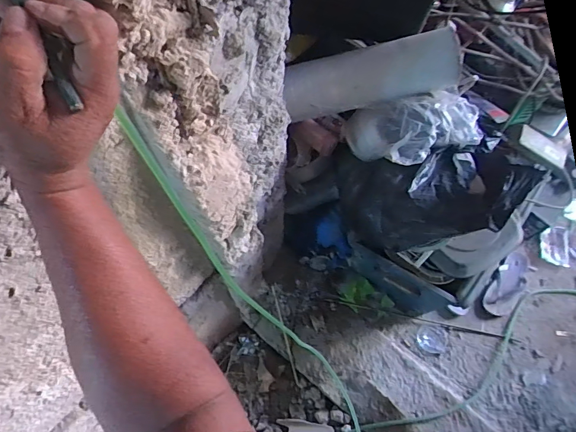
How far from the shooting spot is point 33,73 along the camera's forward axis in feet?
0.735

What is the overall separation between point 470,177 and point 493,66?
446 millimetres

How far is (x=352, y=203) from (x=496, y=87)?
0.494 metres

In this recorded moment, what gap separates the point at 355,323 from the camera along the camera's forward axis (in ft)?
4.158

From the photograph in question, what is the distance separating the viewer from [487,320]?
51.35 inches

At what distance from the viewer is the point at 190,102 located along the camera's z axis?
1.388ft

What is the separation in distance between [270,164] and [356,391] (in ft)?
2.673

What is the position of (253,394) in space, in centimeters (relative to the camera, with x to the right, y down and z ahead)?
(-11.1, 56.6, 128.0)

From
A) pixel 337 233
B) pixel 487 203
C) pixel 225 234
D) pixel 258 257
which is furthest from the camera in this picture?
pixel 337 233

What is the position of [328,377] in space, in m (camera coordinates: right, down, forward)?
(0.119, 0.478, 1.193)

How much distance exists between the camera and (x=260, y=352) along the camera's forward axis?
1.347 meters

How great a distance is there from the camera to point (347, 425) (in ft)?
3.854

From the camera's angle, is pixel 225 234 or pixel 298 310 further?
pixel 298 310

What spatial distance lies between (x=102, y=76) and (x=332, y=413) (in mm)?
1200

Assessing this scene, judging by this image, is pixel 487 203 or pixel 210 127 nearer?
pixel 210 127

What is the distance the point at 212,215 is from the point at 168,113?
0.191m

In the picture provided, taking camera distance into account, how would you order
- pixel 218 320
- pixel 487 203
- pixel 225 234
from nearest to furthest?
1. pixel 225 234
2. pixel 487 203
3. pixel 218 320

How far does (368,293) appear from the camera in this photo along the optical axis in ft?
4.202

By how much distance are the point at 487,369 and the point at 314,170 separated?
853 mm

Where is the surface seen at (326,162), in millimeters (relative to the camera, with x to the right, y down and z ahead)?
(96, -133, 1002)

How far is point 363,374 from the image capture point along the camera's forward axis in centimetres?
122.4

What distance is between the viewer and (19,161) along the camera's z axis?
0.830 feet
